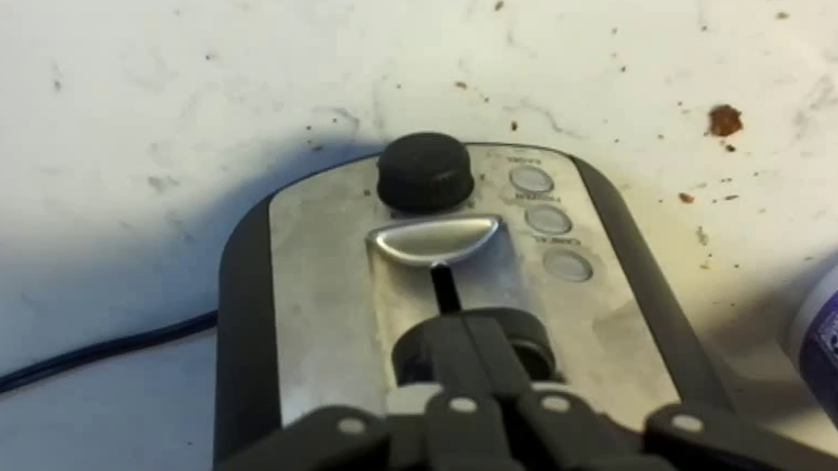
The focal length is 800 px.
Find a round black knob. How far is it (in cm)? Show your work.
Location: (425, 173)
Edges: (378, 173), (472, 173)
Size in pixels = 472 - 378 = 94 px
Physical size ≈ 2.7 cm
Depth = focal length × physical size / size in pixels = 800 × 2.7 / 94 = 23.0 cm
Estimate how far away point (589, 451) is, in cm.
11.3
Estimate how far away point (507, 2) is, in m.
0.25
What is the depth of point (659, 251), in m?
0.32
